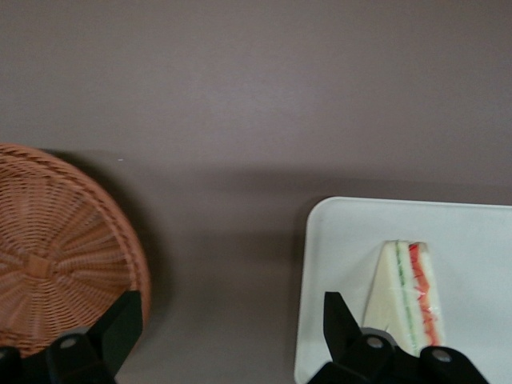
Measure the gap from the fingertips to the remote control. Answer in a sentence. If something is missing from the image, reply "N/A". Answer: N/A
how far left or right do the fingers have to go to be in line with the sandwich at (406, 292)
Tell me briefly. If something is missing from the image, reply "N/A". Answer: Maybe 171 mm right.
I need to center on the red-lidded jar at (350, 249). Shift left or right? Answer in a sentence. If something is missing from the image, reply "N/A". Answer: N/A
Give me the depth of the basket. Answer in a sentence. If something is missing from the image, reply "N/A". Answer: That's 365 mm.
